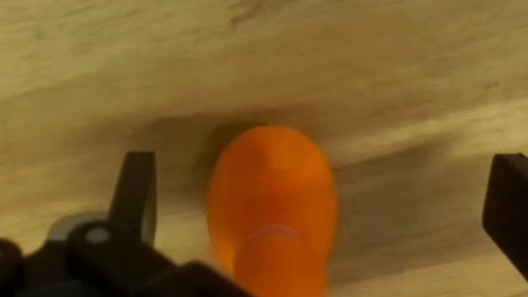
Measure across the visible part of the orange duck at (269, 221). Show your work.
Actual size ≈ 3.5 cm
Edges: (207, 221), (336, 221)
Size in the image = 336 − 207 = 129 px
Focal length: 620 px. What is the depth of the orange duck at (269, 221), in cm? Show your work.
Distance from the camera = focal length × actual size / size in the image = 620 × 3.5 / 129 = 16.8 cm
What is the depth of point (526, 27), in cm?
17.3
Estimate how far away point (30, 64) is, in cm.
17.9
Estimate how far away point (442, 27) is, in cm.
17.3
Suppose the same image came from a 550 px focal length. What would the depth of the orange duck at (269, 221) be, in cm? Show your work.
Distance from the camera = focal length × actual size / size in the image = 550 × 3.5 / 129 = 14.9 cm
